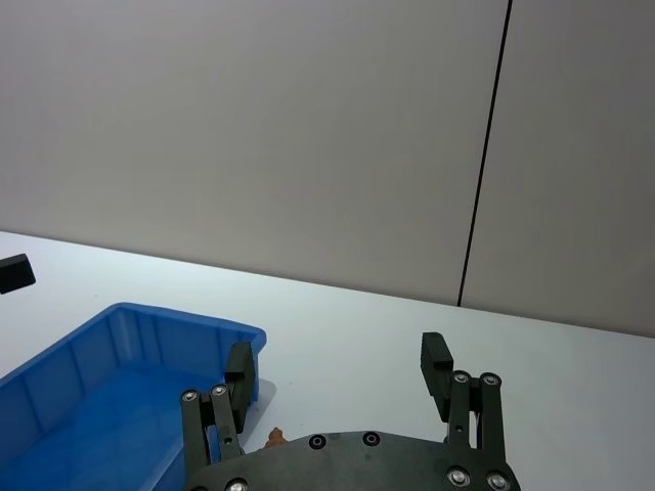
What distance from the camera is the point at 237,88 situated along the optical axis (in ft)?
1.837

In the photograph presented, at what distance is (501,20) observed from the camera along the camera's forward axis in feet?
1.435

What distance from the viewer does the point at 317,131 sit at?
0.548m

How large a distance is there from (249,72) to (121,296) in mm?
364

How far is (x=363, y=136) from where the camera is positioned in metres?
0.531

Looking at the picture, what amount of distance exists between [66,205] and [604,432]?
847 mm

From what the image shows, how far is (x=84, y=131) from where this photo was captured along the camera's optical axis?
0.653 meters

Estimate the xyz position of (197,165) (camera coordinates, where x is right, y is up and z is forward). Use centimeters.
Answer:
(-19.8, 12.5, 62.0)

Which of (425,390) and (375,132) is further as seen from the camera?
(375,132)

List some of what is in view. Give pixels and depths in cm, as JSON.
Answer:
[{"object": "box", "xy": [123, 322], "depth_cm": 42.4}]

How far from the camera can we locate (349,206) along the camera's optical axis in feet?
1.879

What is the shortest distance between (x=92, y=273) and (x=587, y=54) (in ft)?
2.374

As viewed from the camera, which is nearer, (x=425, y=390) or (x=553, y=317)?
(x=425, y=390)

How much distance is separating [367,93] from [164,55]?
30.3cm

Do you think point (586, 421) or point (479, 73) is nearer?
point (586, 421)

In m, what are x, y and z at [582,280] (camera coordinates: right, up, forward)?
(0.326, -0.044, 0.508)

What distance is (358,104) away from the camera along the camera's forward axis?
0.518 metres

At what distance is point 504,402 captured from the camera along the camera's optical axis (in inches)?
15.96
